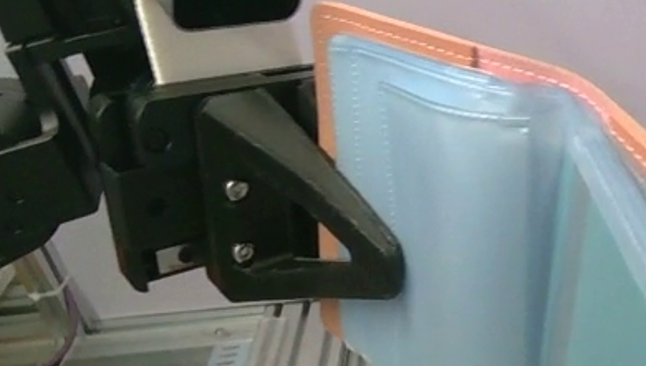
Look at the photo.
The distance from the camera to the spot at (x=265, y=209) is 22.5 cm.
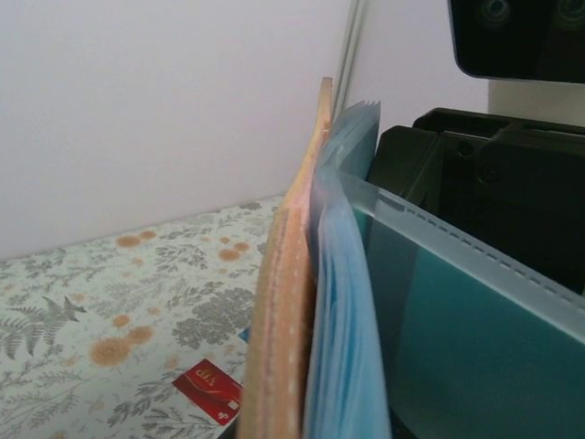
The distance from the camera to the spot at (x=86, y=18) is 56.4 cm.
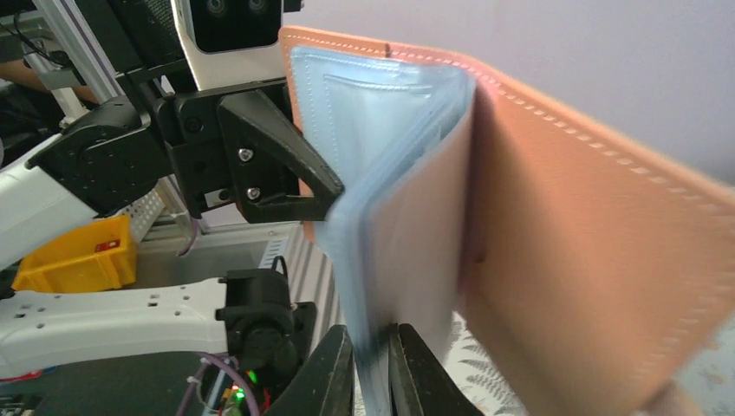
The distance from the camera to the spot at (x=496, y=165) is 10.7 cm.
